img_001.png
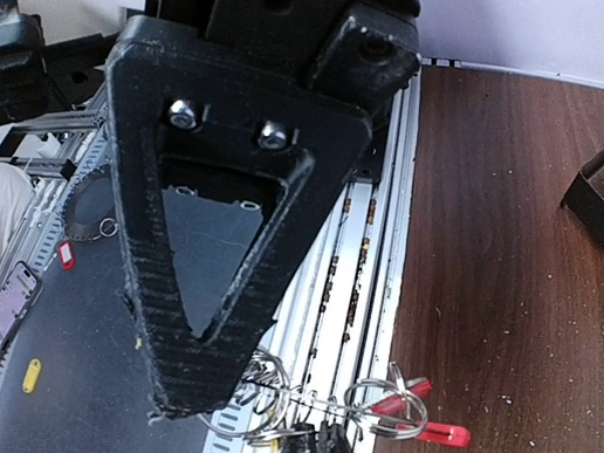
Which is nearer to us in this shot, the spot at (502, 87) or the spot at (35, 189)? The spot at (502, 87) sits closer.
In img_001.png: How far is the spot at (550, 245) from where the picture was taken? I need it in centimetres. The spot at (550, 245) sits about 39cm away.
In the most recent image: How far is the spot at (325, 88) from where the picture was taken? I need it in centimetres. Around 9cm.
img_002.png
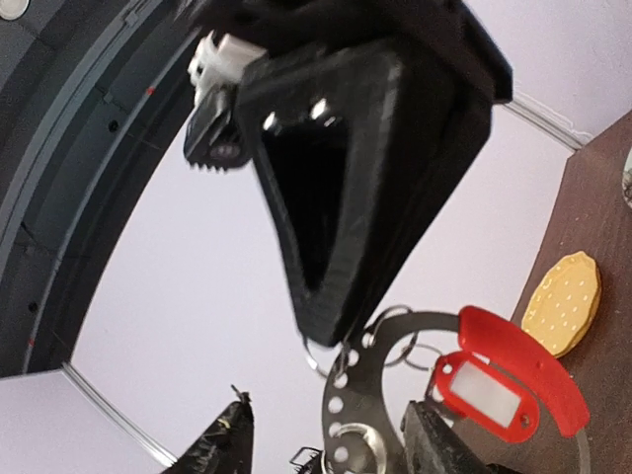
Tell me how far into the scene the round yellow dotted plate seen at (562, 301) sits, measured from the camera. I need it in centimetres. About 45cm.
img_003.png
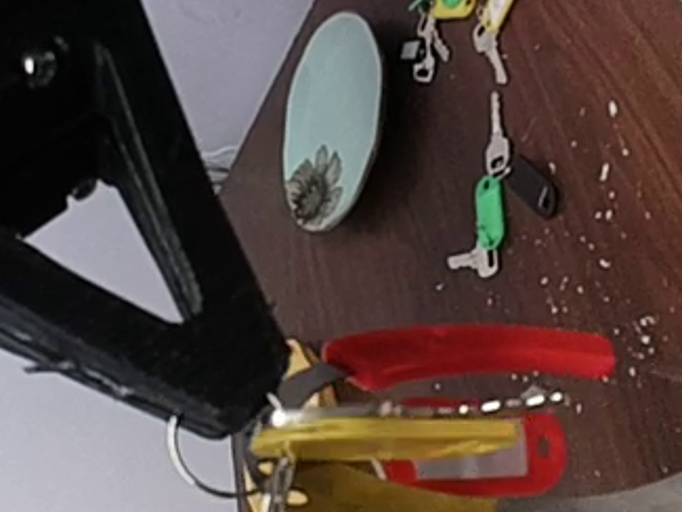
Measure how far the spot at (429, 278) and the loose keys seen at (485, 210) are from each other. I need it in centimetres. Straight line: 8cm.
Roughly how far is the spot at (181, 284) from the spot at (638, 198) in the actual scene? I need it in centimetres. ~28cm
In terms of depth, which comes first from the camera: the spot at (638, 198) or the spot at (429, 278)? the spot at (638, 198)
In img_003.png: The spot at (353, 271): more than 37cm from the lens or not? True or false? True.
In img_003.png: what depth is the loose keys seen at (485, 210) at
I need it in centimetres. 43cm.
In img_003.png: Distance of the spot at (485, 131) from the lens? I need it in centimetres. Close to 44cm.
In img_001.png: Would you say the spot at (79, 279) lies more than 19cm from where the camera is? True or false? True.
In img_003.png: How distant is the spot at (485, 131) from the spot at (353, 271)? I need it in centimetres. Roughly 20cm.
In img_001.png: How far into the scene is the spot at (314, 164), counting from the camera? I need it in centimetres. It's roughly 9cm from the lens.
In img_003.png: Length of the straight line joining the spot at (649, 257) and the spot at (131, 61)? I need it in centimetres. That's roughly 28cm.
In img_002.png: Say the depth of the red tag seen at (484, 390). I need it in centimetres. 10cm or so.
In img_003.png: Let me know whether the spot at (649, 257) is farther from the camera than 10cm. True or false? True.
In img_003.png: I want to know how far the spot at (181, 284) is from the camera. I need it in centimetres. 10cm.
